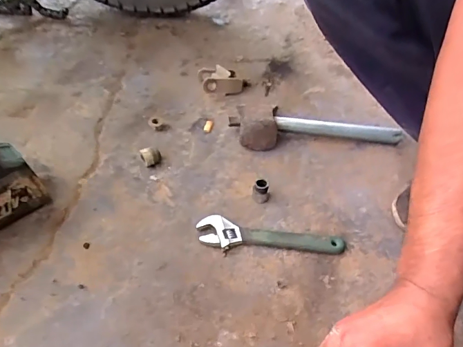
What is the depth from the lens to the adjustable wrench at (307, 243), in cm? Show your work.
Edge pixels: (195, 226), (343, 252)
Real size across the view ~ 20.5 cm
Size in pixels = sqrt((343 - 195)**2 + (252 - 226)**2) = 150 px
Focal length ~ 400 px
Distance = focal length * real size / size in pixels = 400 * 20.5 / 150 = 54.7 cm
